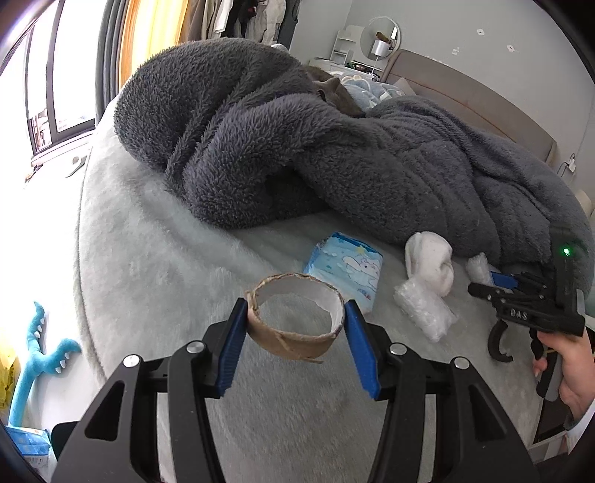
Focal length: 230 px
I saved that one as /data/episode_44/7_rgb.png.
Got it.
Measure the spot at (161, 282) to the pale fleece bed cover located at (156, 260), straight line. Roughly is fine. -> 0.02 meters
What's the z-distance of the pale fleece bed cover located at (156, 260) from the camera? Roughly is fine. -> 0.15 meters
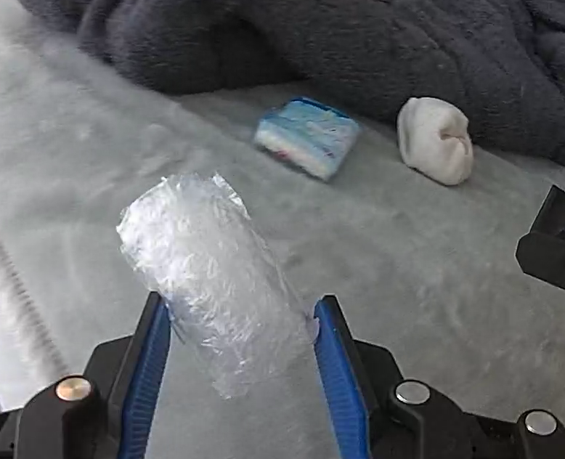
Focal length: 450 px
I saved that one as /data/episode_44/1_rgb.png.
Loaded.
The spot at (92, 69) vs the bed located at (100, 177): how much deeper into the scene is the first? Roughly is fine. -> 0.07 meters
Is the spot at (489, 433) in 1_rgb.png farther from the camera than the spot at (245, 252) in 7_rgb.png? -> no
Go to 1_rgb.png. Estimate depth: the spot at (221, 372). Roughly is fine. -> 0.11 meters
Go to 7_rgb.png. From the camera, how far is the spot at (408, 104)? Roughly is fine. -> 0.37 meters
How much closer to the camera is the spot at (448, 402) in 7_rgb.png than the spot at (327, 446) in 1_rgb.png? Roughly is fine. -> 0.11 meters
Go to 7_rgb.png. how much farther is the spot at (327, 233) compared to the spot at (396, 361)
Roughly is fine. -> 0.17 meters
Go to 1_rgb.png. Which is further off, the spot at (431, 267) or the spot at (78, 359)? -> the spot at (431, 267)
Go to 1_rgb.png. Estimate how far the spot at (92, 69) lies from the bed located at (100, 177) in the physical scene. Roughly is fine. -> 0.12 meters
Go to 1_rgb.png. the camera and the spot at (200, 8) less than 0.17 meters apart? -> no
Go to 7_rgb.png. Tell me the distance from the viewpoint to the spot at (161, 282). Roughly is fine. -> 0.14 meters
